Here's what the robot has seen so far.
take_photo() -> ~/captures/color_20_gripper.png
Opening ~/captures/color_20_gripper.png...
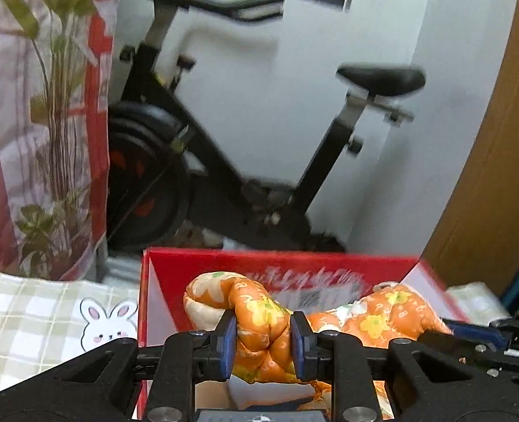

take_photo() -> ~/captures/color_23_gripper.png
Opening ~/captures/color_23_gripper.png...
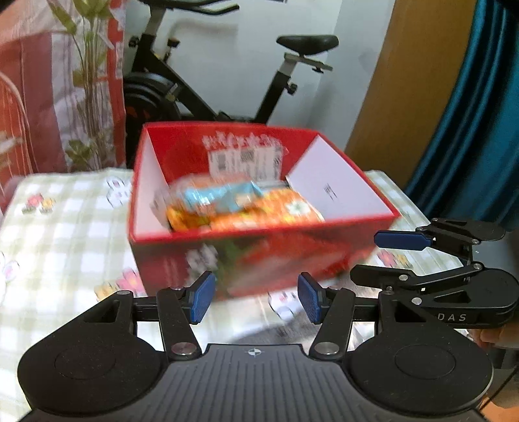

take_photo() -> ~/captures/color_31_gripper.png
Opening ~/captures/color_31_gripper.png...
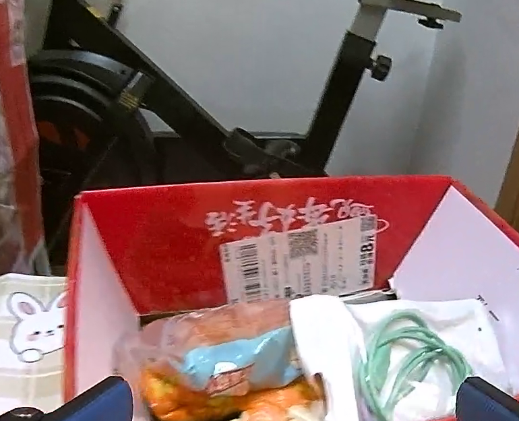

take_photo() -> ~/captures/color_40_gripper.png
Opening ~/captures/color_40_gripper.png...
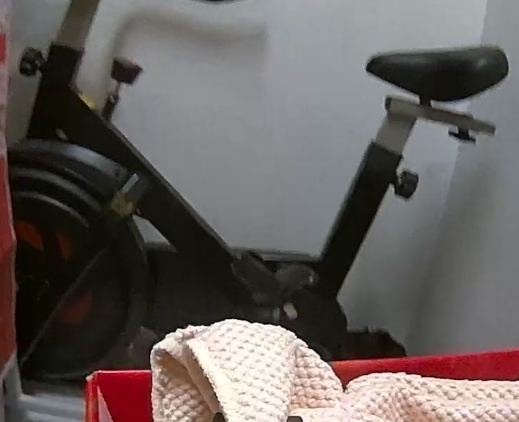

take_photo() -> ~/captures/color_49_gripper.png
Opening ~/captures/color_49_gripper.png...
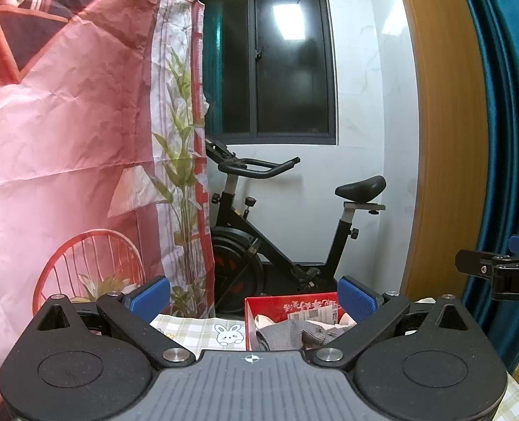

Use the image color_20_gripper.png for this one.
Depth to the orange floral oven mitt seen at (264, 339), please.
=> Roughly 128 mm.
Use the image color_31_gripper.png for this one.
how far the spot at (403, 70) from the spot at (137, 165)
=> Looks like 709 mm.
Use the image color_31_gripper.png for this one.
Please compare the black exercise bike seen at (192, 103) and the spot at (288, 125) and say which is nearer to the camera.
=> The closer one is the black exercise bike seen at (192, 103).
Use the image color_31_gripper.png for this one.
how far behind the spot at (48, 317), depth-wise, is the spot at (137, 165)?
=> Around 656 mm, I think.
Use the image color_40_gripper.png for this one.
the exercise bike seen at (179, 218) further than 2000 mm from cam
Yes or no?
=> No
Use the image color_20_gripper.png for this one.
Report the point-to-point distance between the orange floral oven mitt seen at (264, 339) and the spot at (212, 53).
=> The distance is about 1120 mm.
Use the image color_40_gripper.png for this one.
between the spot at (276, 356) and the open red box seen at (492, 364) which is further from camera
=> The open red box seen at (492, 364) sits farther back.
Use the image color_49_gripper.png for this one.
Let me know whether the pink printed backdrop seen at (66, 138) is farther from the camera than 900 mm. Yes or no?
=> No
